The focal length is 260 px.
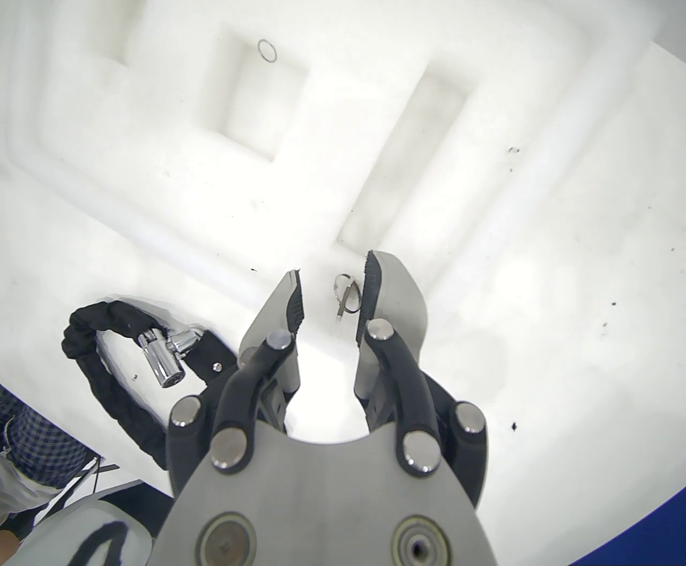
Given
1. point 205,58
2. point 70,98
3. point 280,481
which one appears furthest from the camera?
point 70,98

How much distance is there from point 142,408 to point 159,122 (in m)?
0.289

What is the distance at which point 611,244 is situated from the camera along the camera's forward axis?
13.8cm

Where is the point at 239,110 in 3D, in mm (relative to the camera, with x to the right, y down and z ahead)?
(-53, -87, 137)

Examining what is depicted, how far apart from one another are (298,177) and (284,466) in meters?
0.128

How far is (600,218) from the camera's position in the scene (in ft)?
0.446

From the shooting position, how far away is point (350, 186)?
0.137 m

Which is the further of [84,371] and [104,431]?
[104,431]

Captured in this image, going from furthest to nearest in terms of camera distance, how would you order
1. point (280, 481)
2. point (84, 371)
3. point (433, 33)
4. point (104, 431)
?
point (104, 431)
point (84, 371)
point (433, 33)
point (280, 481)

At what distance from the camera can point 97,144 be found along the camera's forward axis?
0.156m

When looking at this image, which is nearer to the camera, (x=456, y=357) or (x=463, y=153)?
(x=463, y=153)

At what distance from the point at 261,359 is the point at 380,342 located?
0.122 ft

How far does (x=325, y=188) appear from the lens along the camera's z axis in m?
0.140

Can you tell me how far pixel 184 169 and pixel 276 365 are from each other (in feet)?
0.453

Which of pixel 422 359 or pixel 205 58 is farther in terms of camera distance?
pixel 422 359

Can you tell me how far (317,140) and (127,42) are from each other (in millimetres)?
122

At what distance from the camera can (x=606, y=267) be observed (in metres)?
0.143

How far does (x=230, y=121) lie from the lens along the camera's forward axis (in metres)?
0.140

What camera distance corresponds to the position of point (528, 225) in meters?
0.145

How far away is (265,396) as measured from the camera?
0.235 feet

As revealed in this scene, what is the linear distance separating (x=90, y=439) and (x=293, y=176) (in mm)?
471

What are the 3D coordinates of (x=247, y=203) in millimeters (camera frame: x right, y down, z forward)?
(-53, -39, 152)

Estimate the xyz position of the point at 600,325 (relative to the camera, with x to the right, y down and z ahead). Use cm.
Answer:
(17.2, 3.6, 15.3)
